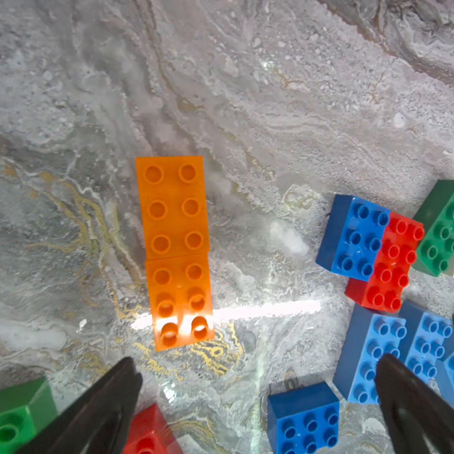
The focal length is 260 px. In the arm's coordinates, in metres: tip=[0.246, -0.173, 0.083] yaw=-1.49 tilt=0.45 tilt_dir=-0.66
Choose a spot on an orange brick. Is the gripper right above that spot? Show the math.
Orange brick: pixel (171, 180)
Going straight down, the gripper lands at: (223, 291)
Gap right in the image: about -0.028 m
Gap up in the image: about 0.065 m
Image right, in the arm's axes = (cos(yaw), sin(yaw)) = (cos(-1.49), sin(-1.49)) = (0.081, -0.997)
Image up, in the arm's axes = (-sin(yaw), cos(yaw)) = (0.997, 0.081)
Move = gap right * image right + gap up * image up = -0.028 * (0.081, -0.997) + 0.065 * (0.997, 0.081) = (0.063, 0.033) m
Target = tip + move = (0.246, -0.173) + (0.063, 0.033) = (0.309, -0.140) m
Distance to move = sqrt(0.063^2 + 0.033^2) = 0.071 m
Lined up (within 0.02 m)? 0.071 >= 0.02, so no
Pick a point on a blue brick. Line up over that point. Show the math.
Blue brick: pixel (350, 246)
Going straight down, the gripper lands at: (223, 291)
Gap right in the image: about 0.079 m
Gap up in the image: about 0.026 m
Image right, in the arm's axes = (cos(yaw), sin(yaw)) = (cos(-1.49), sin(-1.49)) = (0.081, -0.997)
Image up, in the arm's axes = (-sin(yaw), cos(yaw)) = (0.997, 0.081)
Move = gap right * image right + gap up * image up = 0.079 * (0.081, -0.997) + 0.026 * (0.997, 0.081) = (0.032, -0.077) m
Target = tip + move = (0.246, -0.173) + (0.032, -0.077) = (0.278, -0.250) m
Distance to move = sqrt(0.032^2 + (-0.077)^2) = 0.083 m
Lined up already (within 0.02 m)? 0.083 >= 0.02, so no
